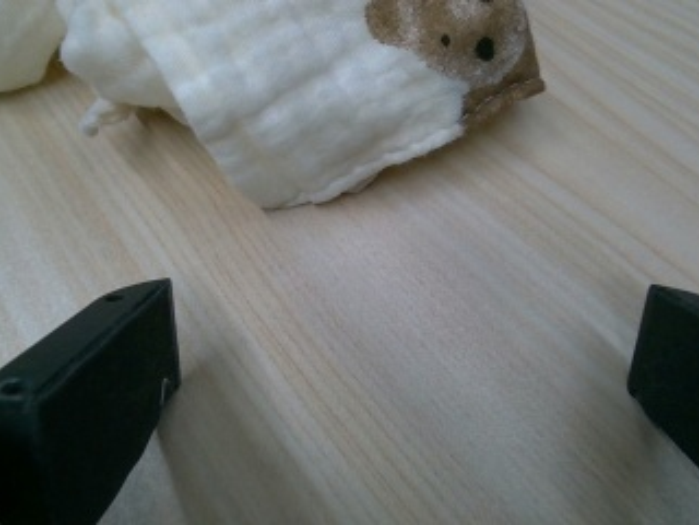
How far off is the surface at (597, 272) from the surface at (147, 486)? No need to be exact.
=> around 0.10 metres
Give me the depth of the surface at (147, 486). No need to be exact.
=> around 0.09 metres
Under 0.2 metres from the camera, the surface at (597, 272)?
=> yep
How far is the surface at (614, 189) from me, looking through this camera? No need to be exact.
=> around 0.12 metres
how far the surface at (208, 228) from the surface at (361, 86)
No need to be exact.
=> around 0.05 metres
